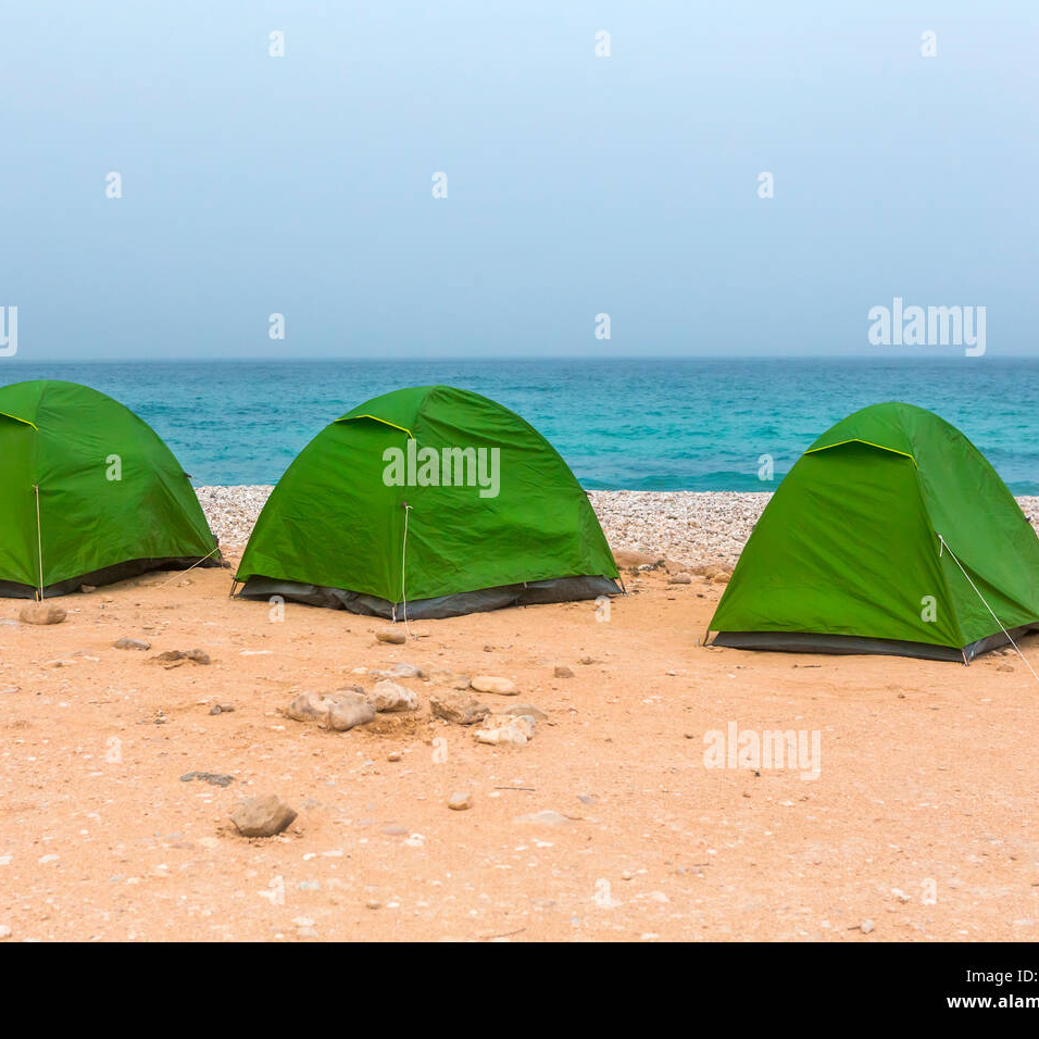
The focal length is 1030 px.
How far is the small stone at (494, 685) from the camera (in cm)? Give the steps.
Edge pixels: (469, 682), (518, 690)
Actual span ≈ 36.4 cm
Apparent span = √((518 − 469)² + (690 − 682)²) = 50 px
Depth = focal length × actual span ÷ apparent span = 1030 × 36.4 ÷ 50 = 749.8 cm
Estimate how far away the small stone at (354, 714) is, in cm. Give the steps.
Edge pixels: (327, 712), (376, 712)
Actual span ≈ 31.8 cm
Apparent span = 376 − 327 = 49 px
Depth = focal length × actual span ÷ apparent span = 1030 × 31.8 ÷ 49 = 668.4 cm
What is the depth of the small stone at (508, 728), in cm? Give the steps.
Edge pixels: (474, 732), (535, 732)
Actual span ≈ 38.8 cm
Apparent span = 535 − 474 = 61 px
Depth = focal length × actual span ÷ apparent span = 1030 × 38.8 ÷ 61 = 655.1 cm
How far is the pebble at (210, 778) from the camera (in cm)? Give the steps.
Edge pixels: (182, 775), (233, 782)
Actual span ≈ 28.9 cm
Apparent span = √((233 − 182)² + (782 − 775)²) = 51 px
Depth = focal length × actual span ÷ apparent span = 1030 × 28.9 ÷ 51 = 583.7 cm
